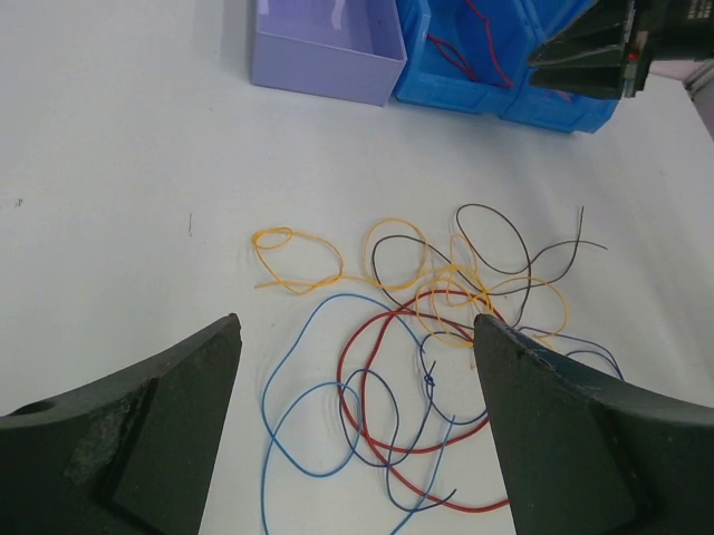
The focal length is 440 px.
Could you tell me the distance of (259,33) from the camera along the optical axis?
443mm

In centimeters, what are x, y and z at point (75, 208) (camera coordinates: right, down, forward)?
(-25.3, -5.5, 38.2)

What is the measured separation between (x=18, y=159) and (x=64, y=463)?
436 mm

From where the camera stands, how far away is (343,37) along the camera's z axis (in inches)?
22.79

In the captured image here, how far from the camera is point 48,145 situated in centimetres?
39.9

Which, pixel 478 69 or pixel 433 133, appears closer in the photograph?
pixel 433 133

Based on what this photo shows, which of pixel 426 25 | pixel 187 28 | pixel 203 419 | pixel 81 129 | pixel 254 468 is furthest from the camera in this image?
pixel 187 28

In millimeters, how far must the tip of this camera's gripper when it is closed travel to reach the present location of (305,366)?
251

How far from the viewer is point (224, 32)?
524 millimetres

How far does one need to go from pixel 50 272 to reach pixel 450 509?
39.1 cm

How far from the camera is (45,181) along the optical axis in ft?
1.26

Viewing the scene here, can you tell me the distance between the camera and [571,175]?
0.61 m

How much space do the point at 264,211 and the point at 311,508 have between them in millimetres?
272

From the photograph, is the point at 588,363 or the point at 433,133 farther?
the point at 433,133

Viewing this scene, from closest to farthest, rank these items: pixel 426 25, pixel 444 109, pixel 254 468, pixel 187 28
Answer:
pixel 254 468
pixel 426 25
pixel 187 28
pixel 444 109

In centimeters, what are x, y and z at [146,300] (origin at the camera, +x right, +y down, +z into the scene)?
(-18.2, 2.5, 36.9)

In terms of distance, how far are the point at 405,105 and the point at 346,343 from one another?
13.08 inches

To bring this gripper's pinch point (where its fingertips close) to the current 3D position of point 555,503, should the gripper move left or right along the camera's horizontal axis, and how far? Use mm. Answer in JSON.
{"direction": "right", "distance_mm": 42}

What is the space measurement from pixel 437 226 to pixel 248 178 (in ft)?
0.70

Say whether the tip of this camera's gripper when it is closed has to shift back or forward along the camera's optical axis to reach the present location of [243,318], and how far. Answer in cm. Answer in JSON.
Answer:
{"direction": "forward", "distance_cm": 23.8}

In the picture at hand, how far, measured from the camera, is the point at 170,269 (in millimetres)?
386

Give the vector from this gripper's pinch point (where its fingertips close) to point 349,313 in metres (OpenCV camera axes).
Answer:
(-0.009, 0.024, 0.270)

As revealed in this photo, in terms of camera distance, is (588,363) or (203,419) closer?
(203,419)

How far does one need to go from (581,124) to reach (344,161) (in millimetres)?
358

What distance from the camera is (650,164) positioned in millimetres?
679

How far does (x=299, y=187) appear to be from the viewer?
0.46 m

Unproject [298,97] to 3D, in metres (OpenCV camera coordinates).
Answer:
(-0.074, -0.206, 0.515)
